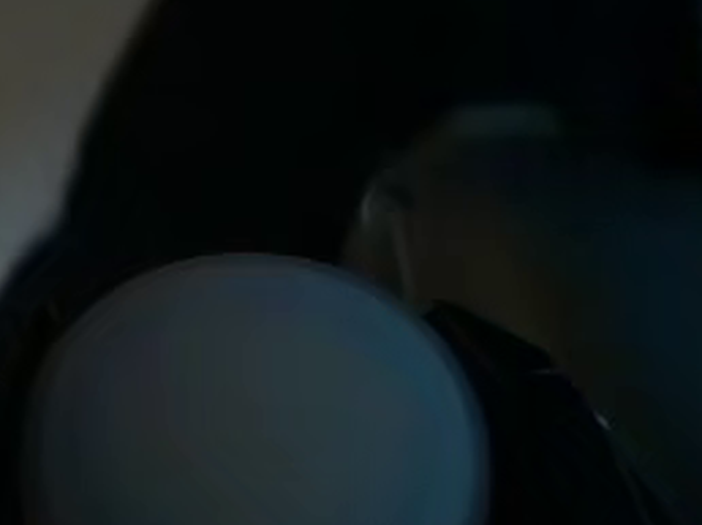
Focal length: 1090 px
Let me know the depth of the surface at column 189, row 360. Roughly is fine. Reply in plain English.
It's about 84 millimetres away.

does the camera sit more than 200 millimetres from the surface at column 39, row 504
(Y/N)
N.

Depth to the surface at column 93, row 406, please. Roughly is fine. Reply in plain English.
Close to 81 millimetres.

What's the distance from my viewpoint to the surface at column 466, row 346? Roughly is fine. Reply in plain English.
It's roughly 95 millimetres from the lens.

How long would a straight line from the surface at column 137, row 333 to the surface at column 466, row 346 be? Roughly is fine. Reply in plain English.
About 28 millimetres apart.

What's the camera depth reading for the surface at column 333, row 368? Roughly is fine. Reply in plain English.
Its depth is about 85 millimetres.

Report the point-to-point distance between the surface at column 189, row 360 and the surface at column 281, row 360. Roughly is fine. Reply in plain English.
I get 7 millimetres.

